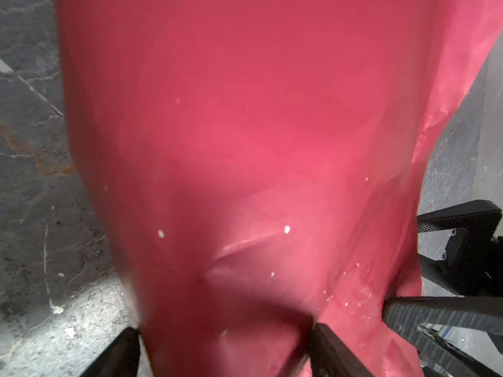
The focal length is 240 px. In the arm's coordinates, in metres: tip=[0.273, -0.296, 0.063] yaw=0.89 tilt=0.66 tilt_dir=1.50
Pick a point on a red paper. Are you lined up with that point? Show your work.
Red paper: at (258, 116)
Where the gripper would land if it went straight down: (222, 344)
Gap right in the picture: about -0.013 m, ignoring height (the point only appears right of the landing spot because of the viewpoint)
Gap up in the picture: about 0.072 m
Picture right, in the arm's axes = (cos(yaw), sin(yaw)) = (cos(0.89), sin(0.89)) = (0.629, 0.777)
Picture up, in the arm's axes = (-sin(yaw), cos(yaw)) = (-0.777, 0.629)
Move = gap right * picture right + gap up * picture up = -0.013 * (0.629, 0.777) + 0.072 * (-0.777, 0.629) = (-0.064, 0.035) m
Goal = tip + move = (0.273, -0.296) + (-0.064, 0.035) = (0.209, -0.261) m
Length of the move = sqrt((-0.064)^2 + 0.035^2) = 0.073 m
Lined up (within 0.02 m)? 0.073 >= 0.02, so no
